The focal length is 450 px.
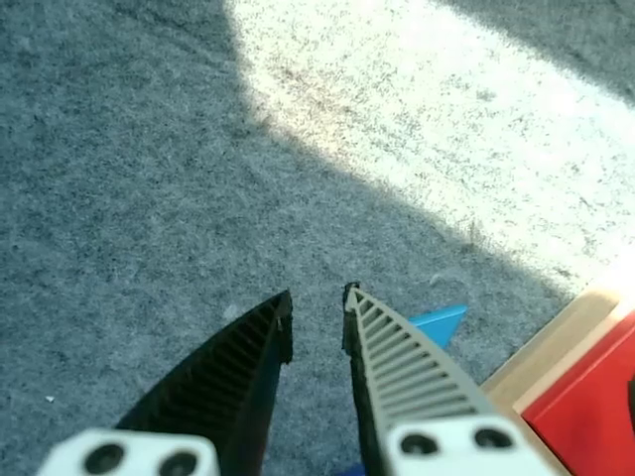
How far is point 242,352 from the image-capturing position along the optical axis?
103mm

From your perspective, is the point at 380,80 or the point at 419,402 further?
the point at 380,80

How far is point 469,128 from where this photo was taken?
18.4cm

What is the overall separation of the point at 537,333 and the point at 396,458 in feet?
0.458

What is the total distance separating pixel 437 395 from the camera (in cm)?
8.7

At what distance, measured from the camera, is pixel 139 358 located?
17.3 centimetres

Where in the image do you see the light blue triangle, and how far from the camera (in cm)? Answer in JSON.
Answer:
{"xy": [437, 323], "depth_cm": 17.3}

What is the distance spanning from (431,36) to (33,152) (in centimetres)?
16.2

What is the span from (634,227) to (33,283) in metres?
0.243

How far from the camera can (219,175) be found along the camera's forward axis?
176mm

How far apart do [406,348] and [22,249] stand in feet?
0.489

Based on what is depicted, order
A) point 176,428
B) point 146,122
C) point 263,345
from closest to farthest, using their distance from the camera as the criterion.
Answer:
point 176,428 → point 263,345 → point 146,122

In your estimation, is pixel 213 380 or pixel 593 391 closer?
pixel 213 380

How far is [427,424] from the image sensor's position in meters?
0.076

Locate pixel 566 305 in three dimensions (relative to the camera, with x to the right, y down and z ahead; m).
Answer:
(0.103, 0.029, 0.187)

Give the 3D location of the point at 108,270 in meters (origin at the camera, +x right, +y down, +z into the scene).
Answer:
(-0.080, 0.013, 0.172)

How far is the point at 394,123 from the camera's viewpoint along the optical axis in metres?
0.182

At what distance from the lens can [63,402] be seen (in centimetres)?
17.1
